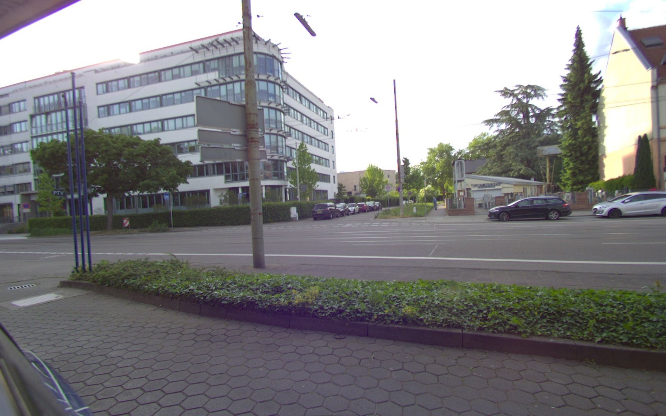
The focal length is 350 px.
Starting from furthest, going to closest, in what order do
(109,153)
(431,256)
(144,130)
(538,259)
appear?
1. (144,130)
2. (109,153)
3. (431,256)
4. (538,259)

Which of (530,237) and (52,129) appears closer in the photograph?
(530,237)

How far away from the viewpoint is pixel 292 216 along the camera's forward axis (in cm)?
3419

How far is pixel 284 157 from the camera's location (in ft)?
141

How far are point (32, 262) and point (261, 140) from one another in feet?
42.1

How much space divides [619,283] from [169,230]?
31.2 metres

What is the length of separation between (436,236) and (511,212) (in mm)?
10597

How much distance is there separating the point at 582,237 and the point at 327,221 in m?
22.5

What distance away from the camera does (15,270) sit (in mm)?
12358

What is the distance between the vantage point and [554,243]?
11297mm

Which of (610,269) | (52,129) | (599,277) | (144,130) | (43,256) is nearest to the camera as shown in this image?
(599,277)

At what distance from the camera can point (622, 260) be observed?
8.52m

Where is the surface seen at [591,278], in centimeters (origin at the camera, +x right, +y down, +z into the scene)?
(493, 131, 648)

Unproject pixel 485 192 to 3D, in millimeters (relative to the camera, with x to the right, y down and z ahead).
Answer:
(19182, -1666, 42179)

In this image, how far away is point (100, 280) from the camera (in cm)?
715

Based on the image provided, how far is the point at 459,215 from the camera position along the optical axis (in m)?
28.4

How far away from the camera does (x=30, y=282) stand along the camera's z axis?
30.8 ft

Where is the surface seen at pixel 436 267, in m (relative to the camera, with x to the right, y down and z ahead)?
(2.63, 1.42, 8.37)

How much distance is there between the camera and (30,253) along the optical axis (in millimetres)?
18797

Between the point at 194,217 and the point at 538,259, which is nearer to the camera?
the point at 538,259

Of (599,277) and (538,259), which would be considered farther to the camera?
(538,259)

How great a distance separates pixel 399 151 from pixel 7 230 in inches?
2053

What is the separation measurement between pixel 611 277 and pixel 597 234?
7678mm
